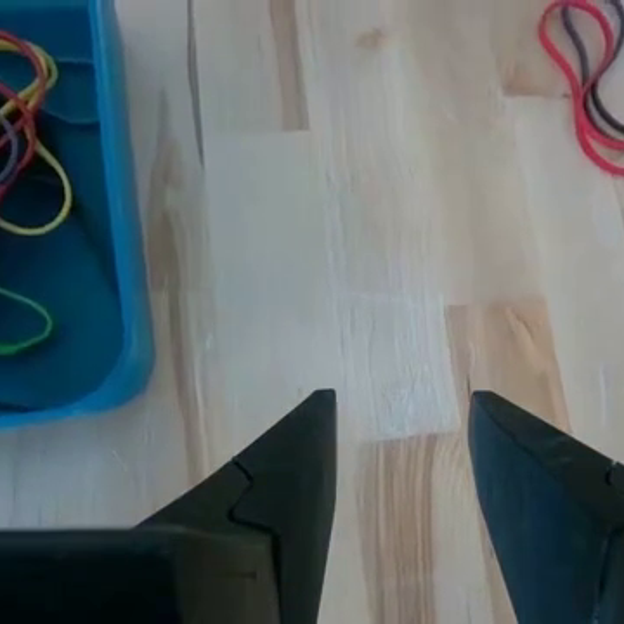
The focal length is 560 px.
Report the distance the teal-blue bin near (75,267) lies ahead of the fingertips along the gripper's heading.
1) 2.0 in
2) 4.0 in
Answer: 2) 4.0 in
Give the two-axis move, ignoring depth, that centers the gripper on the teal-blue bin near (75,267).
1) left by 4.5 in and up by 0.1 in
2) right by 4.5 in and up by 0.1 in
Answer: 1) left by 4.5 in and up by 0.1 in
